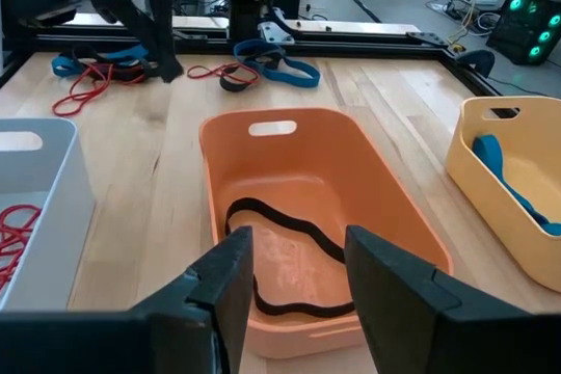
How far must the jaws travel forward to reach the level of the yellow basket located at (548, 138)? Roughly is fine.
11 inches

How far back from the lens is the red-orange plastic tub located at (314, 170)? Roughly is fine.
14 inches

What side-to-side motion aligns the claw with the yellow basket? Roughly is fine.
Right 12 inches

Please check if the fingers are aligned to the red-orange plastic tub within 2 inches. Answer yes or no.
No

